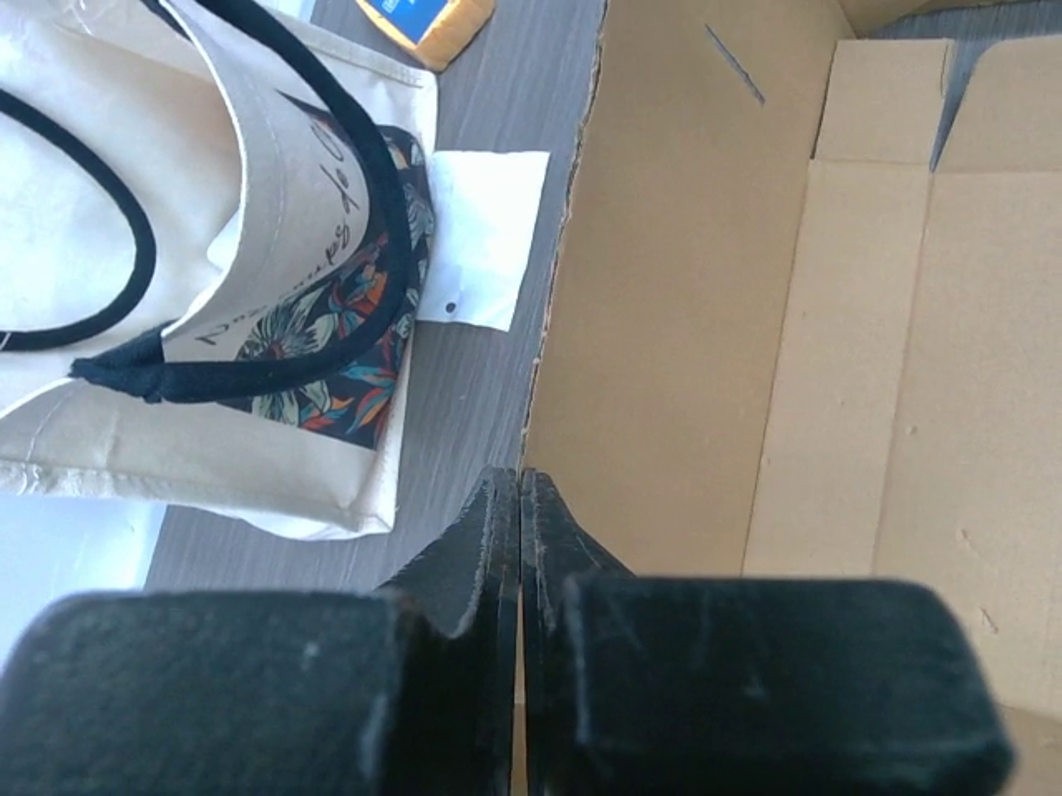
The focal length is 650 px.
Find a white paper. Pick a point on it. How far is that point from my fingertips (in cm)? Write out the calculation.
Where the fingertips would meet: pixel (517, 481), depth ~ 14.9 cm
White paper: pixel (485, 191), depth ~ 44.9 cm
Ahead = object depth - fingertip depth = 44.9 - 14.9 = 30.0 cm
Right of the fingertips ~ -2.9 cm
Down from the fingertips ~ -16.3 cm
Straight-line distance = sqrt(ahead**2 + right**2 + down**2) = sqrt(30.0**2 + (-2.9)**2 + (-16.3)**2) = 34.3 cm
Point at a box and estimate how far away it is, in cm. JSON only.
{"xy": [802, 372], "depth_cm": 33.9}
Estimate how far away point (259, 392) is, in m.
0.256
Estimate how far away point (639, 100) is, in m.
0.217
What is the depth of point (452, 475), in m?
0.432
